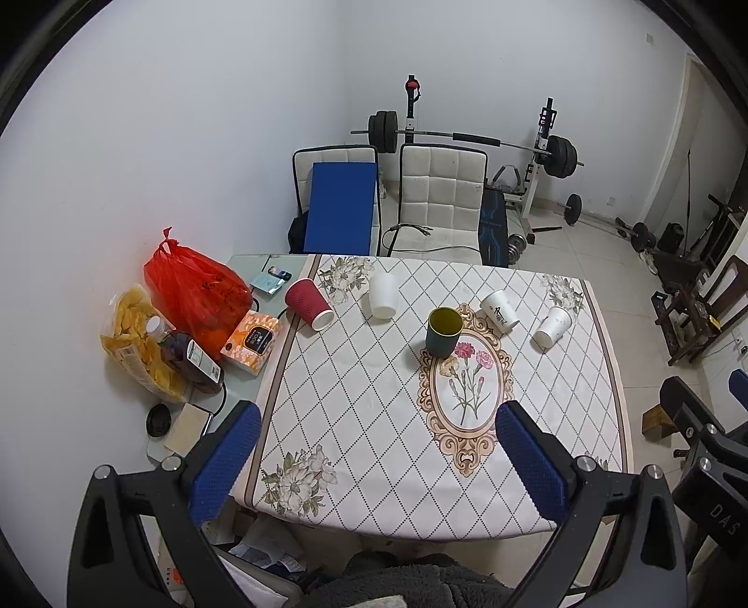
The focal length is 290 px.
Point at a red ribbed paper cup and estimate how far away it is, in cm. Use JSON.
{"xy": [309, 303], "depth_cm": 66.3}
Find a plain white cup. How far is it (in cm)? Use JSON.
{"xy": [384, 295], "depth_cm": 68.5}
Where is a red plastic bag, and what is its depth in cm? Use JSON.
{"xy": [197, 290], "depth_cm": 57.8}
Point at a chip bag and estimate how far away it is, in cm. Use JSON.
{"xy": [136, 346], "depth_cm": 41.0}
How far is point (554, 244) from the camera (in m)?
1.999
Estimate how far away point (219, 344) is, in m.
0.620
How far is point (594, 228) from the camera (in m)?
2.169
